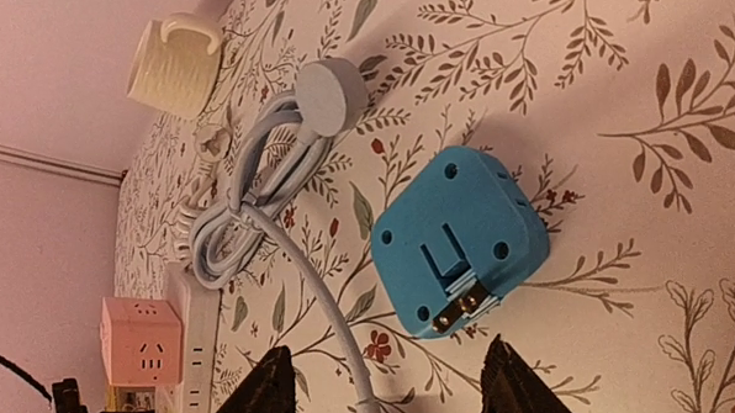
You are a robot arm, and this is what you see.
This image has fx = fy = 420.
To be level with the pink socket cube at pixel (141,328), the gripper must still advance 11.9 cm.
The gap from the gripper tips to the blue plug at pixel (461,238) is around 5.7 cm.
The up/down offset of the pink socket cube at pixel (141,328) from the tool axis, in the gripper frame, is 14.6 cm down.
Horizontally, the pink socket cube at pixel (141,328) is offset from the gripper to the left.
